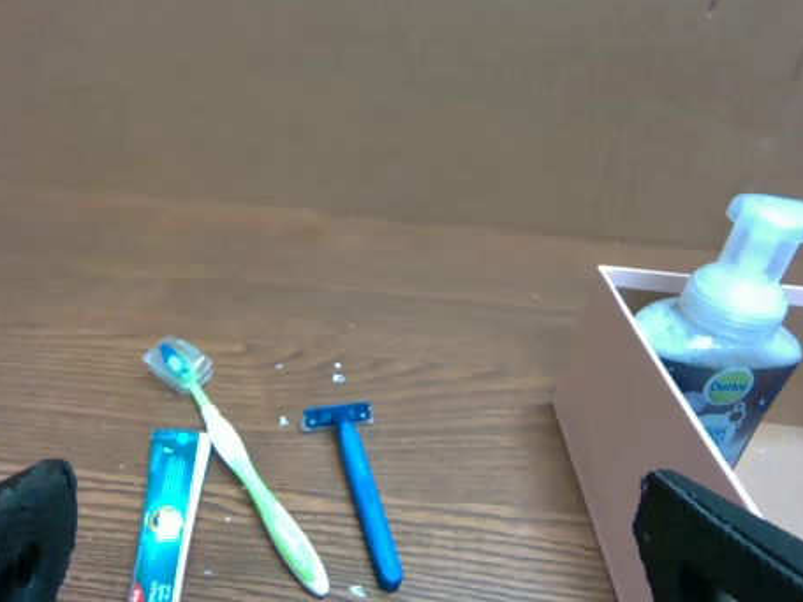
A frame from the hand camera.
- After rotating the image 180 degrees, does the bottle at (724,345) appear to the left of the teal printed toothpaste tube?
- Yes
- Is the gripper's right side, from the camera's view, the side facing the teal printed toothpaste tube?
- No
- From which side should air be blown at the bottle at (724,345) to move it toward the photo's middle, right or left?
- Right
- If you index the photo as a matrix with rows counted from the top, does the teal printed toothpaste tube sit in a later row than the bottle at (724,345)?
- Yes
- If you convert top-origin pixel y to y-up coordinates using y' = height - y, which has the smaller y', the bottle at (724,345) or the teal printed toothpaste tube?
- The teal printed toothpaste tube
